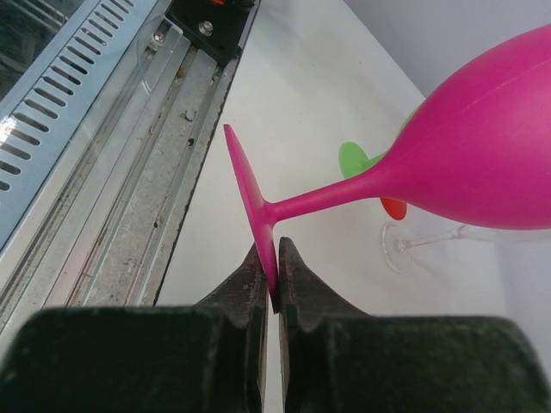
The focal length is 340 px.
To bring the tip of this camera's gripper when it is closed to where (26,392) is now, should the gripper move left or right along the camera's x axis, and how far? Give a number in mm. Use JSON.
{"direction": "left", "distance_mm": 21}

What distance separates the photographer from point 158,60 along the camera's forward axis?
0.28 m

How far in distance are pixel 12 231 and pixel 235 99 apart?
21.8 cm

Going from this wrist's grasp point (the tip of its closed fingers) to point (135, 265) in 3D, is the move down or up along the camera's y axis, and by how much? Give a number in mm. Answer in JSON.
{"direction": "down", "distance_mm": 22}

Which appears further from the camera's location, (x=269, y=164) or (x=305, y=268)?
(x=269, y=164)

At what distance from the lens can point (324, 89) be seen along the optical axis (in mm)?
451

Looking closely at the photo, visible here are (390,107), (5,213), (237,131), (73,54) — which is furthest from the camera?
(390,107)

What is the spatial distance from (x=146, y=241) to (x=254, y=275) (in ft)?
0.52

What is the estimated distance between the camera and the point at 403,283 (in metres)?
0.44

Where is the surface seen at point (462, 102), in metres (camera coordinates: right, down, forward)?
(0.062, -0.035, 0.112)

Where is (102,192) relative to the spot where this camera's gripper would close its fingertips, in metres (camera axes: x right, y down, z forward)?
(-0.114, -0.026, 0.072)

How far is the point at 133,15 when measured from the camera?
27.9 cm

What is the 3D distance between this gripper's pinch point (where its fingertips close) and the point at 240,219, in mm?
147

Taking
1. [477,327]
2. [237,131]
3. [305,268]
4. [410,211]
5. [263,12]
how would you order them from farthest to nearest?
[410,211] → [263,12] → [237,131] → [305,268] → [477,327]

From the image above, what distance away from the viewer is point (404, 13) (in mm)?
652

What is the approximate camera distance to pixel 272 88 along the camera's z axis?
378 millimetres

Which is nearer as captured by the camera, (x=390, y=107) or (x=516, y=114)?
(x=516, y=114)

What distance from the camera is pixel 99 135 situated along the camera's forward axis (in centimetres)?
23.1

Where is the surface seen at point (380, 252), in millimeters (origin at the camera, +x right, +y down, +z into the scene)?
(129, 59, 427)

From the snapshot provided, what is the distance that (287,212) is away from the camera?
0.13 meters

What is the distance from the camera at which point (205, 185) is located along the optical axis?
27.8 centimetres

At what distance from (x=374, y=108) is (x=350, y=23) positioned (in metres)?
0.17

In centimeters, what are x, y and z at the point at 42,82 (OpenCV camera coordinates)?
(-15.3, -8.1, 21.6)

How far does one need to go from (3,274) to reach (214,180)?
154 mm

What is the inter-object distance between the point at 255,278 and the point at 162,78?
9.48 inches

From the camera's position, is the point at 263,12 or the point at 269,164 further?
the point at 263,12

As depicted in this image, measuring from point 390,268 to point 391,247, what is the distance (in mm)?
30
